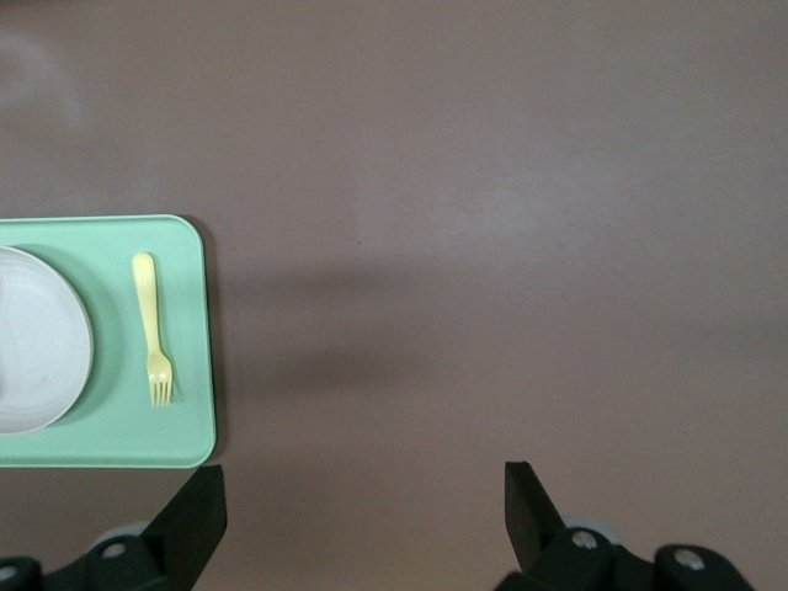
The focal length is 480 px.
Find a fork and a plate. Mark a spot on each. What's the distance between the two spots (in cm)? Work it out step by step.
Fork: pixel (160, 368), depth ≈ 49.8 cm
Plate: pixel (44, 325), depth ≈ 50.1 cm
Gap in the image plane ≈ 13.3 cm
Depth gap = 50.1 - 49.8 = 0.3 cm
Distance = √(gap in the image plane² + depth gap²) = √(13.3² + 0.3²) = 13.3 cm
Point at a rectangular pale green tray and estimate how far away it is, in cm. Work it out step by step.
Location: (113, 430)
Edges: (107, 217), (107, 466)
Size in pixels = 466 - 217 = 249 px
True size ≈ 26.8 cm
Depth = focal length × true size / size in pixels = 480 × 26.8 / 249 = 51.7 cm
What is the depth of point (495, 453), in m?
0.486
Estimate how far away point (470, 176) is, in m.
0.459
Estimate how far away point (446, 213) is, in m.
0.464
